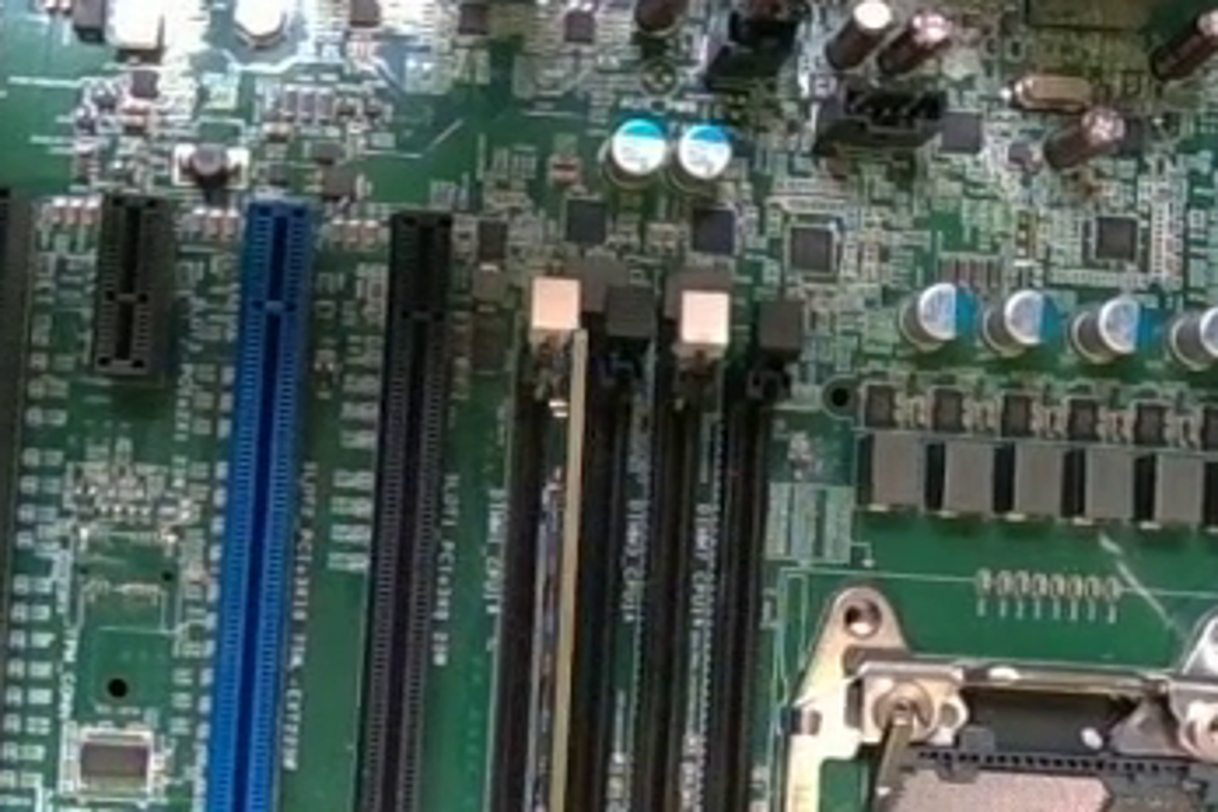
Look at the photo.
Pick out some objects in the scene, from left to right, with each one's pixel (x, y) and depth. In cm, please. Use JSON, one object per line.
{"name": "cylindrical capacitor", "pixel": [922, 36], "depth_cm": 19.4}
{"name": "cylindrical capacitor", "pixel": [1020, 320], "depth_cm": 19.8}
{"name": "cylindrical capacitor", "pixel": [1100, 131], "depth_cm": 19.5}
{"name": "cylindrical capacitor", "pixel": [1111, 330], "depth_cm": 19.7}

